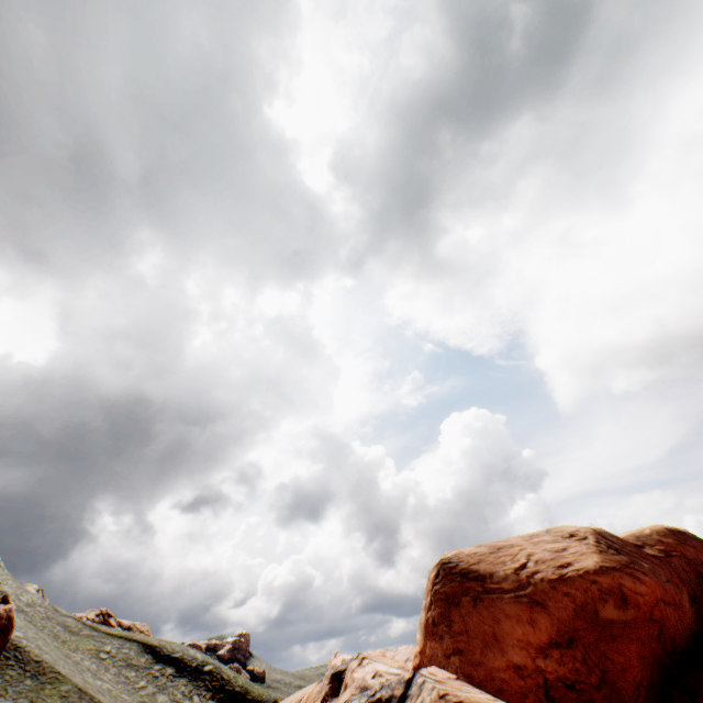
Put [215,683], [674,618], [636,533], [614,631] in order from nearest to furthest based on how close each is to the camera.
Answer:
[614,631] → [674,618] → [636,533] → [215,683]

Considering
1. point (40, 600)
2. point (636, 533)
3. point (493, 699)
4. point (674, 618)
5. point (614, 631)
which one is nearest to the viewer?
point (493, 699)

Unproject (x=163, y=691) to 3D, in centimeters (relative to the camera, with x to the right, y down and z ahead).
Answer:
(-2137, 3857, 3988)

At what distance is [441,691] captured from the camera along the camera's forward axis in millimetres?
12492

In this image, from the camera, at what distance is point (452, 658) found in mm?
15156

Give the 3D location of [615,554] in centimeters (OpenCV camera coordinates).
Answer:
(1266, 971, 1684)

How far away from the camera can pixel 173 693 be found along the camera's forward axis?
40.0m

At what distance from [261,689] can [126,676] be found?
16.4 m

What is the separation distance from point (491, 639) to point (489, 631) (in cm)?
29

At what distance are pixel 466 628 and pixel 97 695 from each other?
3162 cm

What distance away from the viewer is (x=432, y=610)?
16969 millimetres

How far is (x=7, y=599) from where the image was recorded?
2891cm

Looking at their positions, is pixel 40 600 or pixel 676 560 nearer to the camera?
pixel 676 560

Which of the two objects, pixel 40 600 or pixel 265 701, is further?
pixel 40 600

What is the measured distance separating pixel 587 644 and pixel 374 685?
9149 mm

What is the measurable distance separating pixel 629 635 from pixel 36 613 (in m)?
61.3

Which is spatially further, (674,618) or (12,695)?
(12,695)

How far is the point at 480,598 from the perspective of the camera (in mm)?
15609

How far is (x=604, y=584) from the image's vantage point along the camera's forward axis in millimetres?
14359

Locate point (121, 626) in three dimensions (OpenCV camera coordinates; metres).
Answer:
(-49.14, 58.76, 75.06)

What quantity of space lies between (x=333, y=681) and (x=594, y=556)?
21.1 meters

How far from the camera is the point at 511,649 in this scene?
45.2ft

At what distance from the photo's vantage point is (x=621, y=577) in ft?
47.8
